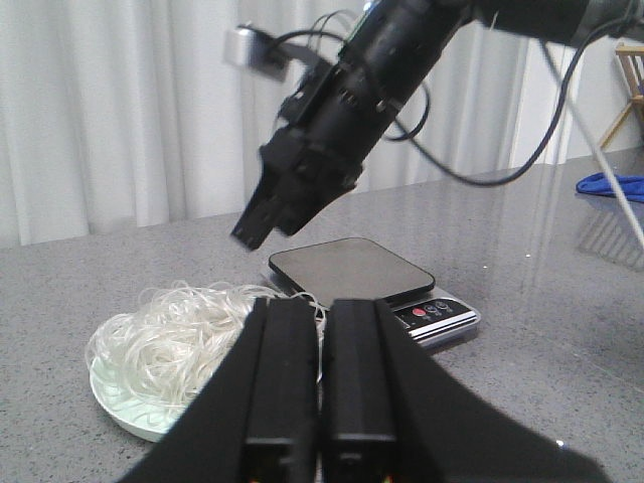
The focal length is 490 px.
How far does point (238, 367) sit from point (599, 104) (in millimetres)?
1394

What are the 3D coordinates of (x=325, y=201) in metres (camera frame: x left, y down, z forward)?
(-0.002, -0.013, 0.362)

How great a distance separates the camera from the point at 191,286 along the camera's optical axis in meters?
0.556

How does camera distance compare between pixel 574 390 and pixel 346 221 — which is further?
pixel 346 221

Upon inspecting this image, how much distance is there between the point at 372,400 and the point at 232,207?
0.735 m

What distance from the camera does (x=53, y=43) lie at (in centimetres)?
61.7

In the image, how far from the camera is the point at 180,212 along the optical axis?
2.567 feet

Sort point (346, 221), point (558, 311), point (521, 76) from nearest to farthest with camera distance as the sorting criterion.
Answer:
point (558, 311) < point (346, 221) < point (521, 76)

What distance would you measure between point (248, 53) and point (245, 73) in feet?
1.417

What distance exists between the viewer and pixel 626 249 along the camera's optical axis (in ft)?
2.236

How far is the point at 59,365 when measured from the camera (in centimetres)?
41.5

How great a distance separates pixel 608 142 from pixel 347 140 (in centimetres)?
122.9

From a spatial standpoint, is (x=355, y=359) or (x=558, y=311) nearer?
(x=355, y=359)

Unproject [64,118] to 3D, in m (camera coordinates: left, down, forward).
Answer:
(0.334, -0.131, 0.643)

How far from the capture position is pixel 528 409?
0.376 metres

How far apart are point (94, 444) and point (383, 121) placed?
0.296m

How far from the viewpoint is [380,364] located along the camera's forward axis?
0.091 m

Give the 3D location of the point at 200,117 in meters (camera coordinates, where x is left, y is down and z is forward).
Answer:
(0.182, -0.152, 0.738)

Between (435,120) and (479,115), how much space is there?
13.1cm

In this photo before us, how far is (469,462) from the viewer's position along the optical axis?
6.0 cm

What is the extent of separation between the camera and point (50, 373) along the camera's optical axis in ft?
1.328

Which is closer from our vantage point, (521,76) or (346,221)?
(346,221)

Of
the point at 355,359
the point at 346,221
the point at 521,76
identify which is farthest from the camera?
the point at 521,76
